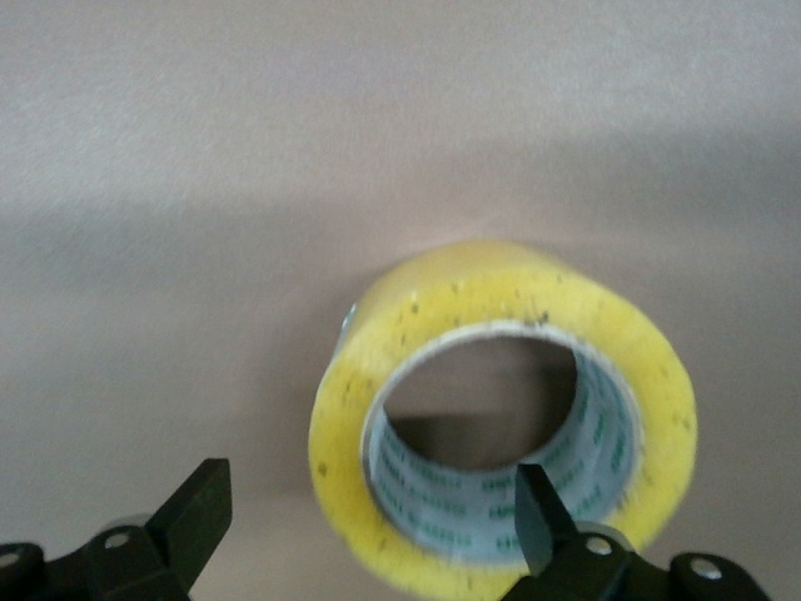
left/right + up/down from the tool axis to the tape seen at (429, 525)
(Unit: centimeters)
Right 1.8 centimetres / down 0.7 centimetres.
